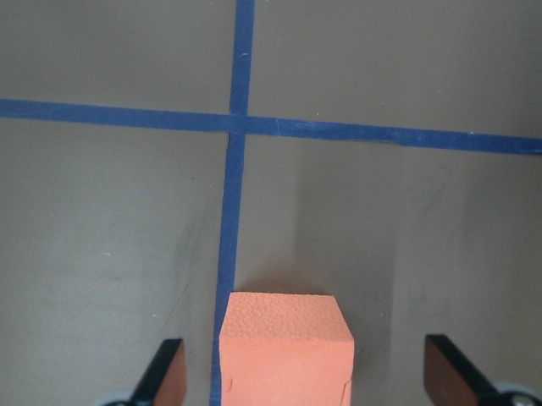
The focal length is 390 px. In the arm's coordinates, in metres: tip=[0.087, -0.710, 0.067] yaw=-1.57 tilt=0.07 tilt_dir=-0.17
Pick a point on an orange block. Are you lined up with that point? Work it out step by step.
Orange block: at (286, 344)
Going straight down, the gripper lands at: (299, 331)
Gap right in the image ≈ -0.006 m
Gap up in the image ≈ -0.003 m
Image right, in the arm's axes = (cos(yaw), sin(yaw)) = (cos(-1.57), sin(-1.57)) = (0.001, -1.000)
Image up, in the arm's axes = (-sin(yaw), cos(yaw)) = (1.000, 0.001)
Move = gap right × image right + gap up × image up = -0.006 × (0.001, -1.000) + (-0.003) × (1.000, 0.001) = (-0.003, 0.006) m
New position = tip + move = (0.087, -0.710) + (-0.003, 0.006) = (0.084, -0.704) m
Length of the move = √((-0.003)² + 0.006²) = 0.007 m
Lined up (within 0.02 m)? 0.007 < 0.02, so yes
